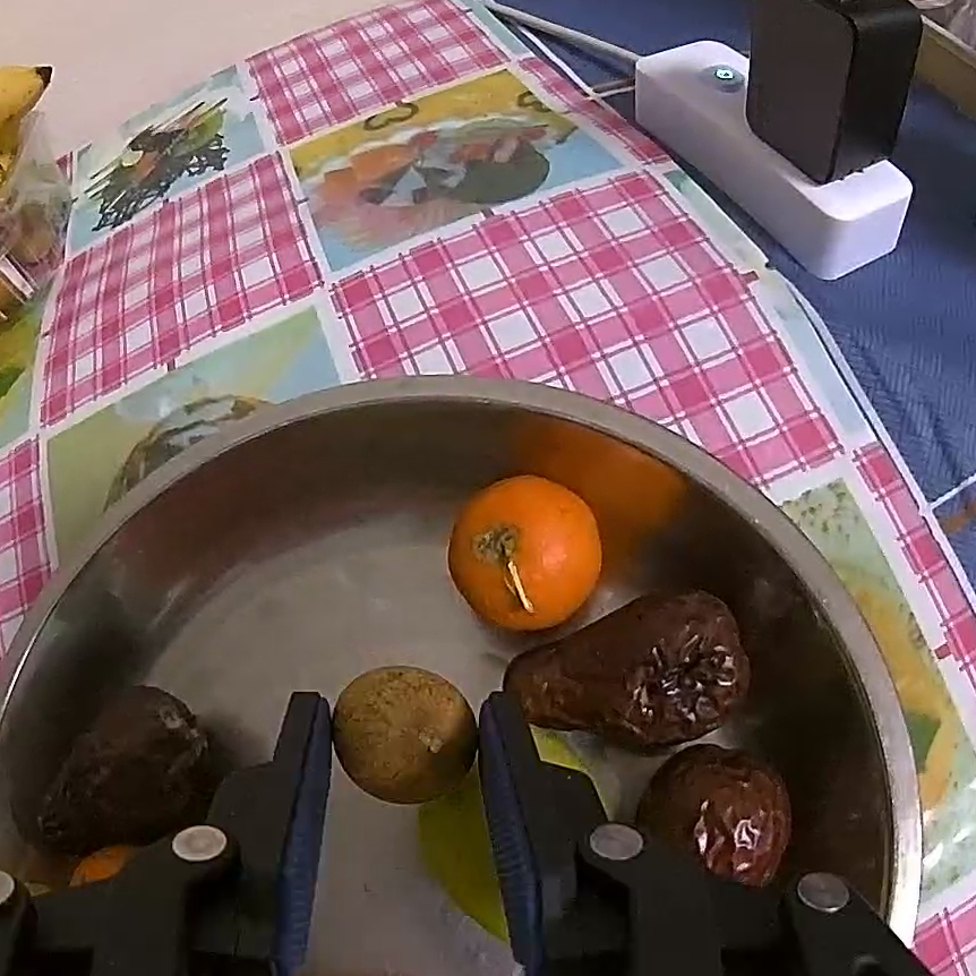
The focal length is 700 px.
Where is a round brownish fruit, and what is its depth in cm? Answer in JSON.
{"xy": [407, 734], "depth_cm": 11.6}
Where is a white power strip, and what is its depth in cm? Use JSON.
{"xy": [807, 208], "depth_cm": 17.9}
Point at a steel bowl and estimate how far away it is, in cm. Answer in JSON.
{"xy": [401, 414], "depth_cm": 17.6}
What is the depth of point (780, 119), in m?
0.171
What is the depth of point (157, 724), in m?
0.162
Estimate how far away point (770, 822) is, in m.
0.117
